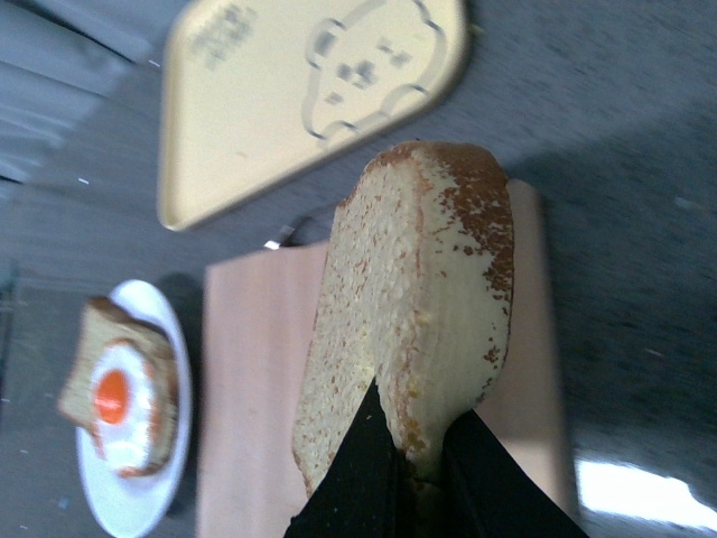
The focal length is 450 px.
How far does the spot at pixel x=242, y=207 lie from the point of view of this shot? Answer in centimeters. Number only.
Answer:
34.0
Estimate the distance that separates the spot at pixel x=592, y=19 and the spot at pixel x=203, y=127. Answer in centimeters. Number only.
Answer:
32.3
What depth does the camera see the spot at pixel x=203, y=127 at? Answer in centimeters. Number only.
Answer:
40.1
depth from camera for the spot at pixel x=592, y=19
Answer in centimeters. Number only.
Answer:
18.4
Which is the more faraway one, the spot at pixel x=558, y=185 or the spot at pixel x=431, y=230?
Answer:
spot at pixel x=558, y=185
